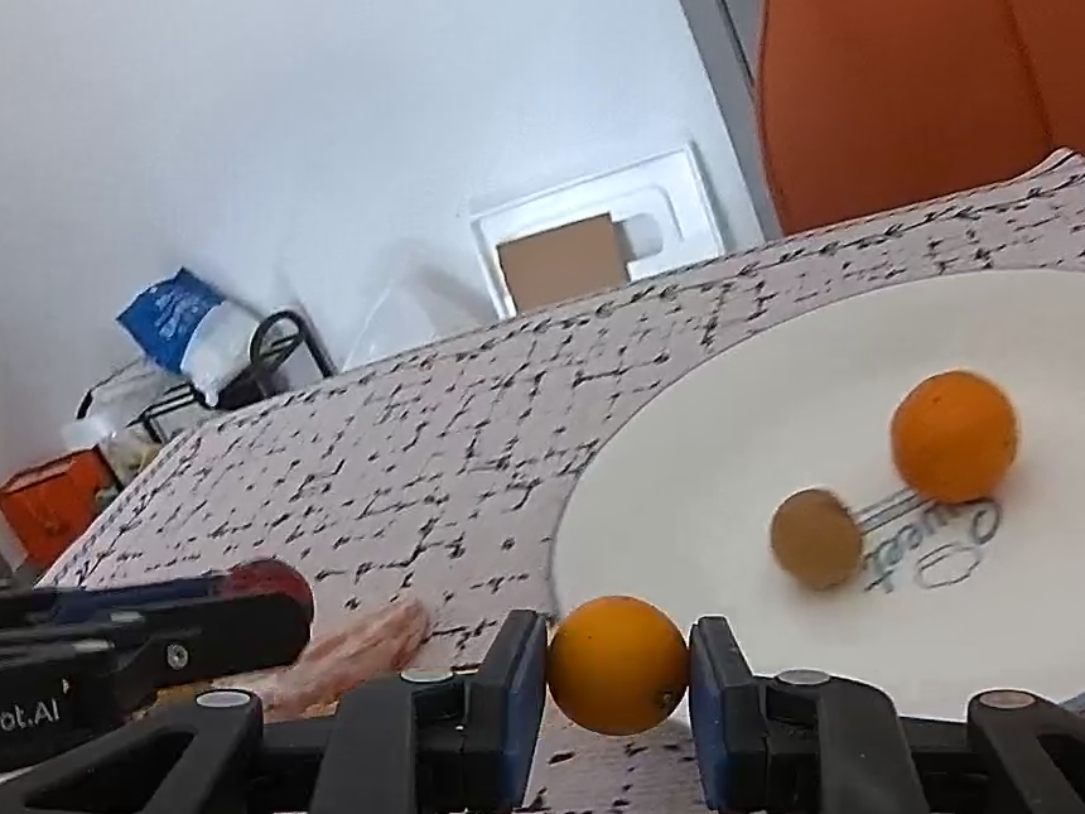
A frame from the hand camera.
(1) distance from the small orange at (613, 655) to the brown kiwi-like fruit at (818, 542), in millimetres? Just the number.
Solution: 134
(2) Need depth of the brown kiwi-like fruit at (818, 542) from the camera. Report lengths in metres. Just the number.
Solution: 0.252
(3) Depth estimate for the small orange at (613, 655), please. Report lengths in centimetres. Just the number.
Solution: 12.9
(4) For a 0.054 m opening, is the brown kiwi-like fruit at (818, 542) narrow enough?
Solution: Yes.
